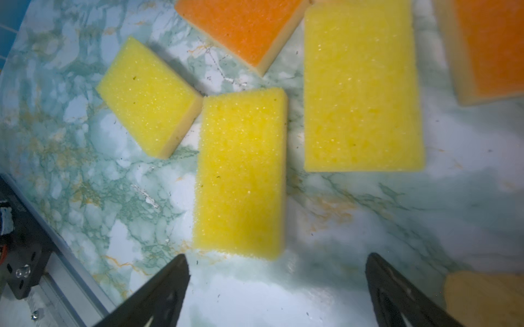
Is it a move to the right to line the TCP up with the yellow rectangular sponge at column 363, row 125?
yep

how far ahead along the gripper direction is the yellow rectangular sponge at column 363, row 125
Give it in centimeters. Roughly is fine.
approx. 6 cm

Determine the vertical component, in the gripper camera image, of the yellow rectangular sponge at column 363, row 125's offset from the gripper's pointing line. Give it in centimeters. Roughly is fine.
5 cm up

